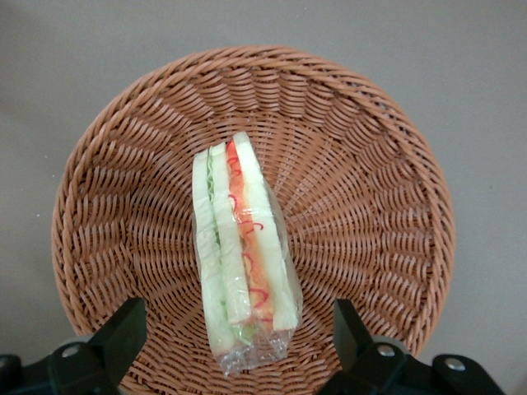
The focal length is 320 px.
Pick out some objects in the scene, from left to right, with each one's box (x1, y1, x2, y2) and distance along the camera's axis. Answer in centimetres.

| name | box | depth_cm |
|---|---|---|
| brown wicker basket | [52, 46, 455, 394] | 26.9 |
| wrapped sandwich | [193, 132, 302, 374] | 16.9 |

